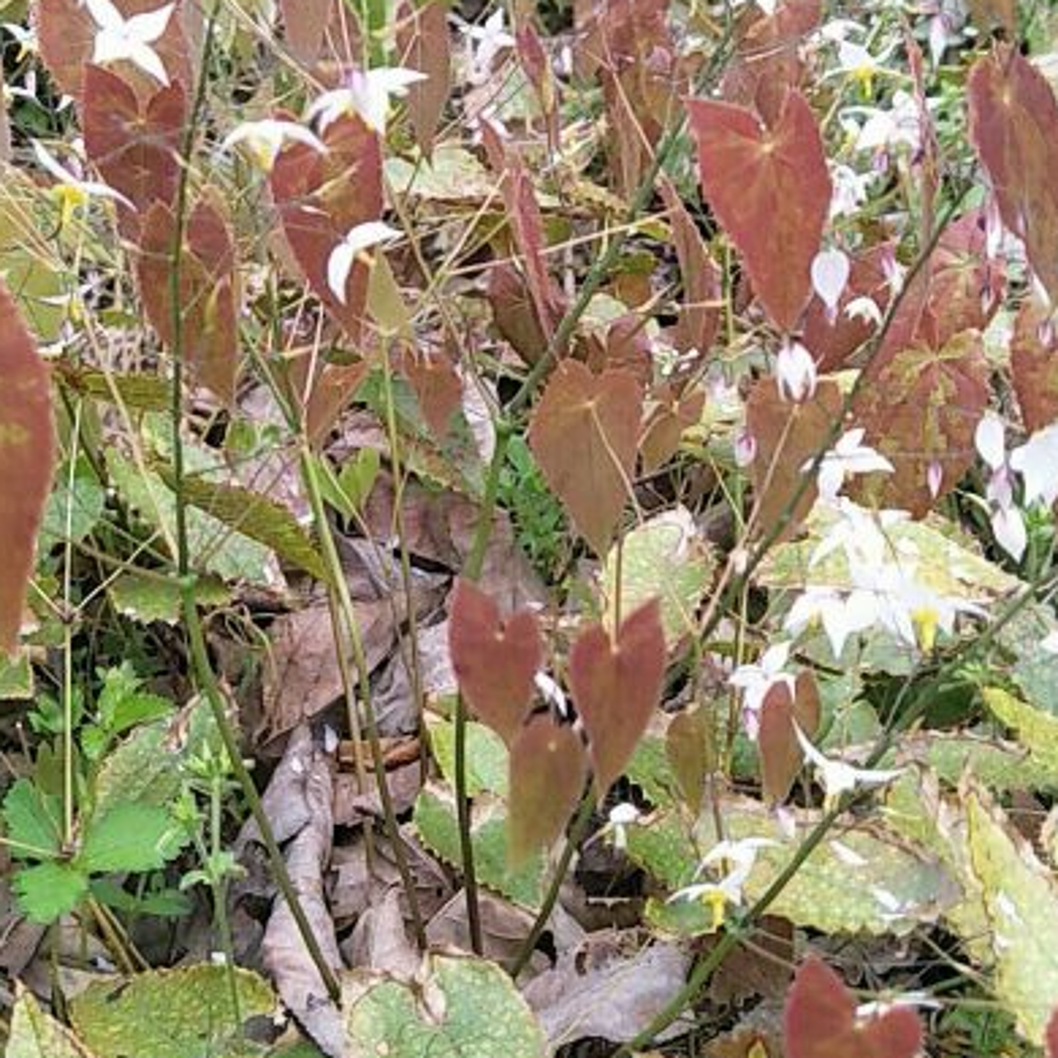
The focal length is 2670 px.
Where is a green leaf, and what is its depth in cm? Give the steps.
Pixel: (823, 880)
Edges: (628, 831), (956, 896)
Size in pixels = sqrt((956 - 628)**2 + (896 - 831)**2) = 334 px
Real size ~ 7.8 cm
Distance from the camera = focal length * real size / size in pixels = 2670 * 7.8 / 334 = 62.4 cm
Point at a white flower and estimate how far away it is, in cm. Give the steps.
Pixel: (364, 96)
Edges: (310, 118), (424, 74)
Size in pixels = sqrt((424 - 310)**2 + (118 - 74)**2) = 122 px
Real size ~ 2.5 cm
Distance from the camera = focal length * real size / size in pixels = 2670 * 2.5 / 122 = 54.7 cm
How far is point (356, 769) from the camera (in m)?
0.752
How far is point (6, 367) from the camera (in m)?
0.470
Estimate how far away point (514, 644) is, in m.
0.514
